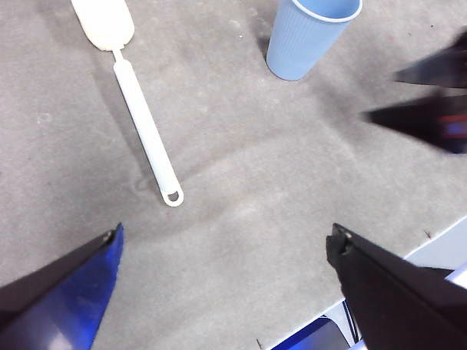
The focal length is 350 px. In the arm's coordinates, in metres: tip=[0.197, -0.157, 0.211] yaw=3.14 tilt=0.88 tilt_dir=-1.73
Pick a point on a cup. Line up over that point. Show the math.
Cup: pixel (313, 29)
Spot straight below the gripper: (185, 315)
Offset right in the picture: about 0.104 m
Offset up in the picture: about 0.248 m
Picture right, in the arm's axes = (cos(yaw), sin(yaw)) = (cos(3.14), sin(3.14)) = (-1.000, 0.002)
Picture up, in the arm's axes = (-sin(yaw), cos(yaw)) = (-0.002, -1.000)
Move = offset right * picture right + offset up * picture up = 0.104 * (-1.000, 0.002) + 0.248 * (-0.002, -1.000) = (-0.104, -0.248) m
New position = tip + move = (0.197, -0.157) + (-0.104, -0.248) = (0.093, -0.405) m
Distance to move = sqrt((-0.104)^2 + (-0.248)^2) = 0.269 m
Lined up before moving (within 0.02 m)? 0.269 >= 0.02, so no
